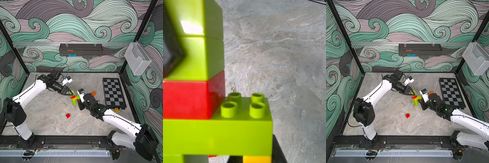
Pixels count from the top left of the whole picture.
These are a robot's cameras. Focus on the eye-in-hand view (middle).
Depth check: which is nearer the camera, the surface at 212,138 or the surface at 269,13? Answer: I'd say the surface at 212,138.
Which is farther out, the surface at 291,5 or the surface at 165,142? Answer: Farther: the surface at 291,5
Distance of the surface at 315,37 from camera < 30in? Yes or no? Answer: Yes
